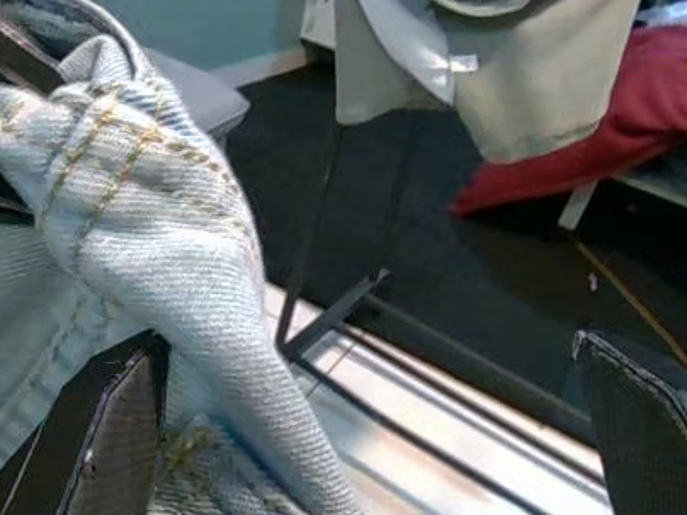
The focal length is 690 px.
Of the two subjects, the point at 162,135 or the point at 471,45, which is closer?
the point at 162,135

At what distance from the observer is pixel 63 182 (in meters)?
0.103

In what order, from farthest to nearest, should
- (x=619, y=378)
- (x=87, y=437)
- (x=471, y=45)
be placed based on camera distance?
(x=471, y=45), (x=619, y=378), (x=87, y=437)

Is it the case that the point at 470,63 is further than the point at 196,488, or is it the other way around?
the point at 470,63

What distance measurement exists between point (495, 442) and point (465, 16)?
682 mm

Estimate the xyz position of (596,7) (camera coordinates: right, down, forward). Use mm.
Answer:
(247, -245, 685)

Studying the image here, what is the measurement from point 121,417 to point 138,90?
0.055 metres

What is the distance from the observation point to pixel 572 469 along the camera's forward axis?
1070 mm

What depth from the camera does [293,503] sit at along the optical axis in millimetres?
109

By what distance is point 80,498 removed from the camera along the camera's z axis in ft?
0.240

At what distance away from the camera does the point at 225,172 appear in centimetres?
11.5

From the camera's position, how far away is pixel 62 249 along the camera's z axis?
104mm

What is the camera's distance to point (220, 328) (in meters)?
0.102

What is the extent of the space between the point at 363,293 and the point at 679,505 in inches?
39.05

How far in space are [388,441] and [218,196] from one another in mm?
971

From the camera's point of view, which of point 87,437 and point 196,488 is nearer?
point 87,437

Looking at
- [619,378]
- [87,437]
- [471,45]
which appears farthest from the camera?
[471,45]

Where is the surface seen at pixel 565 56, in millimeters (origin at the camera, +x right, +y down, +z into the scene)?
(221, -200, 697)

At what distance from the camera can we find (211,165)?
113 millimetres

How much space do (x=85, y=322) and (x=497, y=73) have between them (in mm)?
634

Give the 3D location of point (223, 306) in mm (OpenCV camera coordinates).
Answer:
(-18, 7, 103)

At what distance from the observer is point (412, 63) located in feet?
2.196
